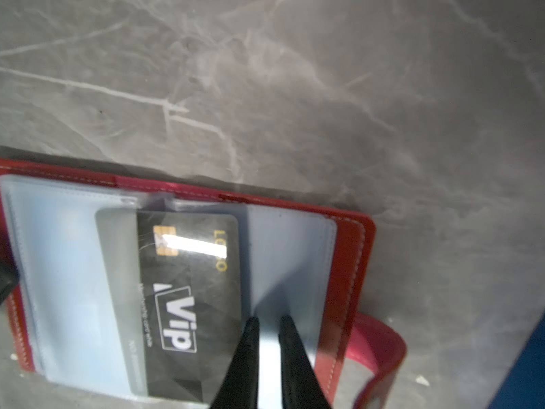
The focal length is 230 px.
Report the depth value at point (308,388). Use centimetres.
6.3 cm
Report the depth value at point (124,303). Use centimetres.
9.8 cm
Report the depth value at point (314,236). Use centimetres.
8.7 cm
